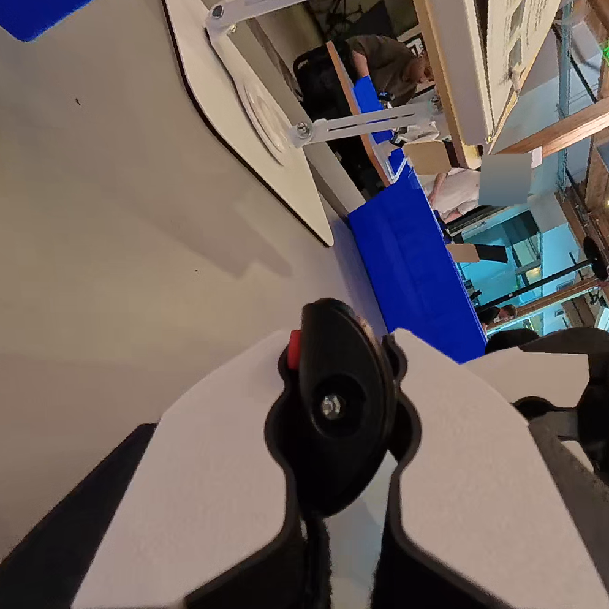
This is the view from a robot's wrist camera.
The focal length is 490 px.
Is point (299, 418) further away from the camera than point (209, 163)?
no
closer one? point (124, 43) / point (267, 598)
point (267, 598)
How much is the distance from point (209, 163) to point (299, 418) in millimeters? Leave out the unit.
251
Pick the nearer of point (93, 95) and point (324, 214).
point (93, 95)
